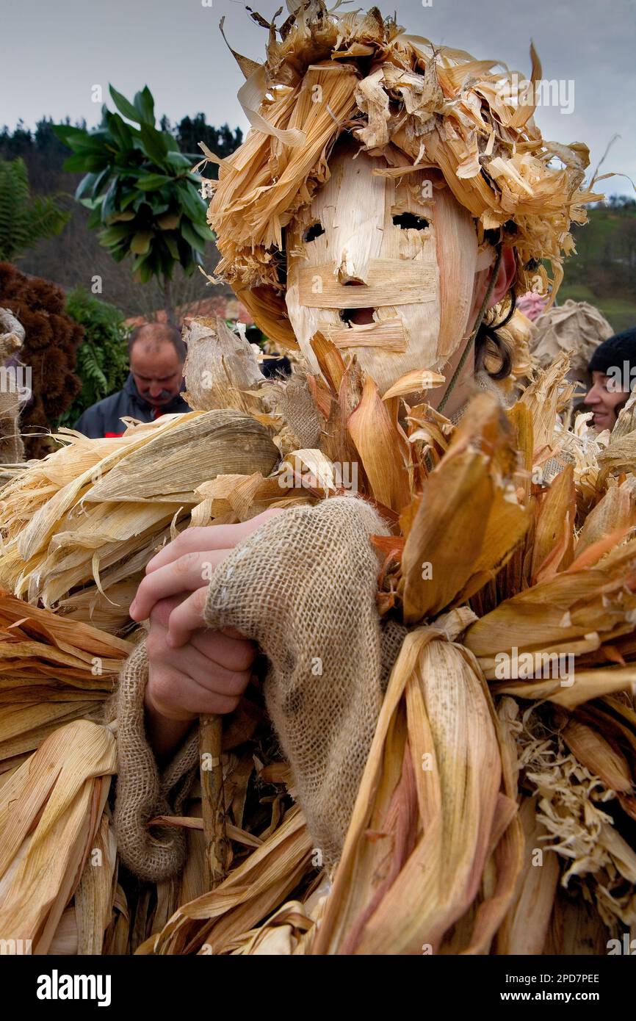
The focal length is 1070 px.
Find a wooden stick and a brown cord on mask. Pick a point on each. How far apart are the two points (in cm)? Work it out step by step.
Wooden stick: at (214, 798), depth ≈ 66.1 cm
Brown cord on mask: at (474, 331), depth ≈ 77.4 cm
Difference across the image ≈ 35.4 cm
Depth difference = 77.4 - 66.1 = 11.3 cm
Total distance = √(difference across the image² + depth difference²) = √(35.4² + 11.3²) = 37.2 cm
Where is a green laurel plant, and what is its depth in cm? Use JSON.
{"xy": [140, 190], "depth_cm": 292.5}
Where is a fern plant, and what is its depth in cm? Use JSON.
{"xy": [97, 351], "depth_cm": 352.2}
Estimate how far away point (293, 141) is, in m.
0.710
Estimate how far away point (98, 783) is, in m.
0.668
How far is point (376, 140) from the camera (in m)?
0.706
